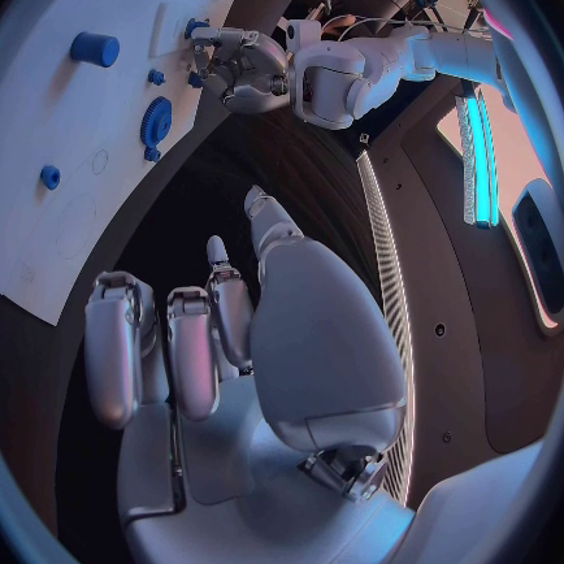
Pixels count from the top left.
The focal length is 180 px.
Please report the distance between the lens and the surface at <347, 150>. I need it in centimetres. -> 280.1 centimetres
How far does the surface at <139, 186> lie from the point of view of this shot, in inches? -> 8.6 inches
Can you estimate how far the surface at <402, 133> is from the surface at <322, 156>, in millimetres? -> 1554 millimetres
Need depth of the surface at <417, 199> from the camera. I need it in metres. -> 1.499 metres
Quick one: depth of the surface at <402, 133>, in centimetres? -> 194.4 centimetres
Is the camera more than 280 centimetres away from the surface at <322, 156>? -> No
